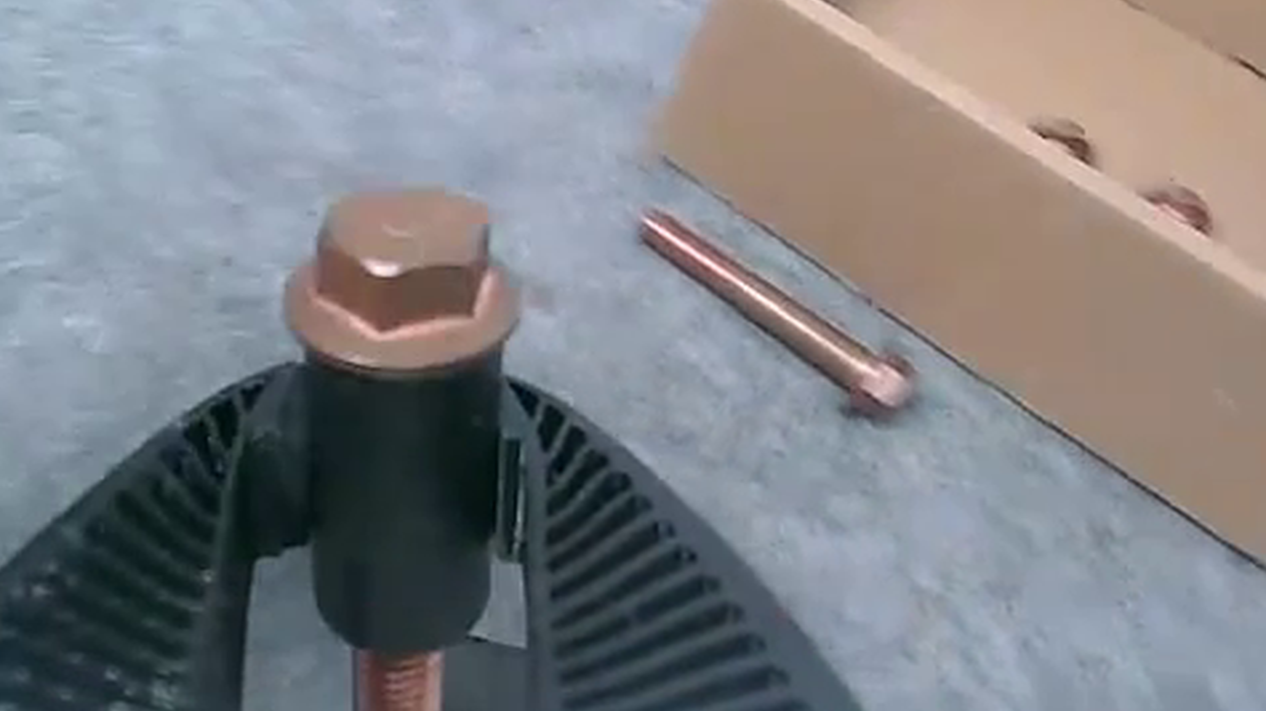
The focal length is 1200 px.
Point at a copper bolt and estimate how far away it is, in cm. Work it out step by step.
Location: (875, 379)
Endpoints: (642, 239), (905, 401)
Size in pixels = √((905 - 642)² + (401 - 239)²) = 309 px
Real size ≈ 7.3 cm
Distance from the camera = focal length × real size / size in pixels = 1200 × 7.3 / 309 = 28.3 cm
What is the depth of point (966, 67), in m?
0.376
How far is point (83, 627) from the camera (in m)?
0.086
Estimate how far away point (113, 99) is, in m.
0.311
